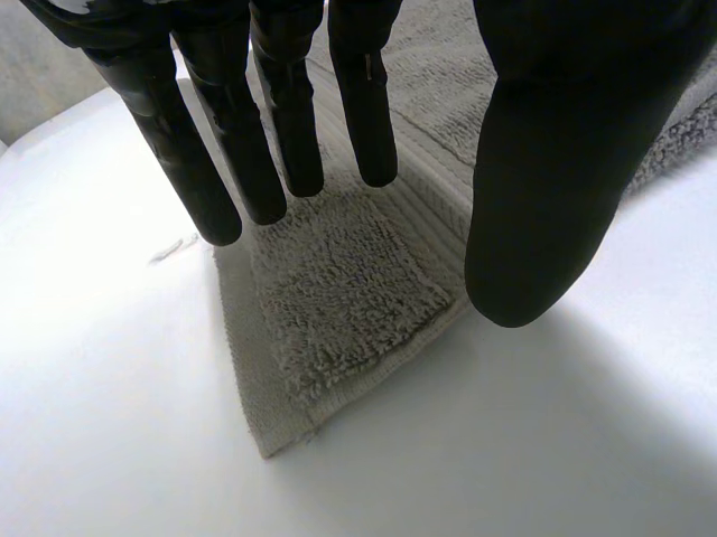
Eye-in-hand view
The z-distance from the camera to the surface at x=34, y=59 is 60.3 cm.
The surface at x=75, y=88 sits 63.7 cm from the camera.
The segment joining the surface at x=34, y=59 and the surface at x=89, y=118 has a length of 13.4 cm.
